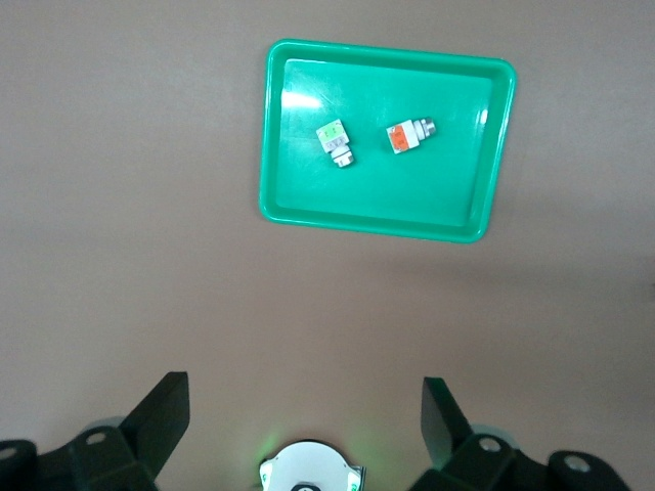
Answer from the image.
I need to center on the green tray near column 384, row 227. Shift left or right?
Right.
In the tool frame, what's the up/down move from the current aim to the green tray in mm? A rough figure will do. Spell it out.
Up by fifty-eight millimetres.
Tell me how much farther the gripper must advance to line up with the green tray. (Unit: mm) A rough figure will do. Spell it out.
Four hundred thirty-three millimetres.
